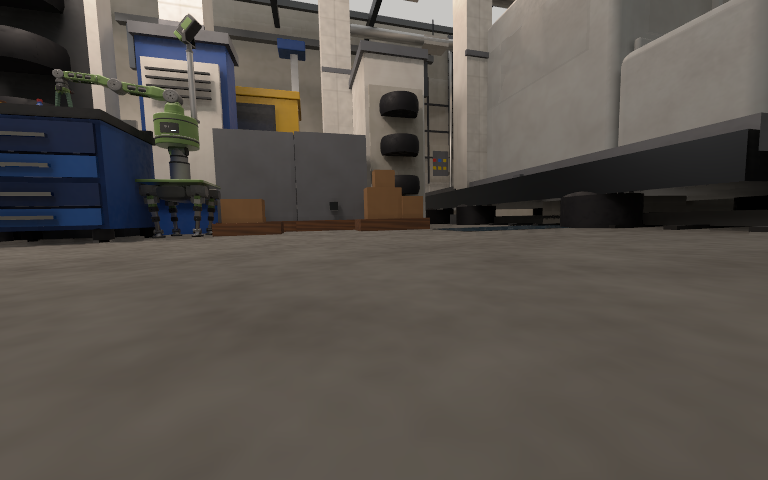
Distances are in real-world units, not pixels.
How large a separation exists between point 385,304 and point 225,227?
2670 mm

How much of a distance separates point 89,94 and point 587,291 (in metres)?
4.41

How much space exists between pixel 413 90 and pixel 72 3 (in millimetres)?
3751

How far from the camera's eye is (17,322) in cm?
37.3

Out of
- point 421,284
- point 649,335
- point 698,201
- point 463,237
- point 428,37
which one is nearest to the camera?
point 649,335

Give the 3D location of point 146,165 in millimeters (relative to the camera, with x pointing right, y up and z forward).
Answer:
(-2177, 683, 2575)

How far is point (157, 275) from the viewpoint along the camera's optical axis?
2.270ft

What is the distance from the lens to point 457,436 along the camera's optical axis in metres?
0.16

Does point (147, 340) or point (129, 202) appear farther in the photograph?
point (129, 202)

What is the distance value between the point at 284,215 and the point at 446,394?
3440 mm

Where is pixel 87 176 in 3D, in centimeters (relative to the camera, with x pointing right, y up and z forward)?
(-210.4, 45.1, 199.4)

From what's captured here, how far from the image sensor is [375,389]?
20.8cm

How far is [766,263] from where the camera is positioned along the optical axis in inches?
26.18

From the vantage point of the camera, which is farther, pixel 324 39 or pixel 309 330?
pixel 324 39

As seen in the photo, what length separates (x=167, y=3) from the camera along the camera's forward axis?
12.027ft

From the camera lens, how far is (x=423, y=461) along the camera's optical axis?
0.14 metres

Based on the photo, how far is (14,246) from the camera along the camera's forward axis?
1.88m

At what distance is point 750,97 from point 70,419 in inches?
131.13

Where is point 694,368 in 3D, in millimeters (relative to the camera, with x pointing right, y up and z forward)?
(250, -103, 226)

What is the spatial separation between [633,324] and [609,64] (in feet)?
11.94

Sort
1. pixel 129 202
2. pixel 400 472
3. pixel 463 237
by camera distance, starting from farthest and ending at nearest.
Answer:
pixel 129 202, pixel 463 237, pixel 400 472

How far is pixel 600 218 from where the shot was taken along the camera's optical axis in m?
2.48
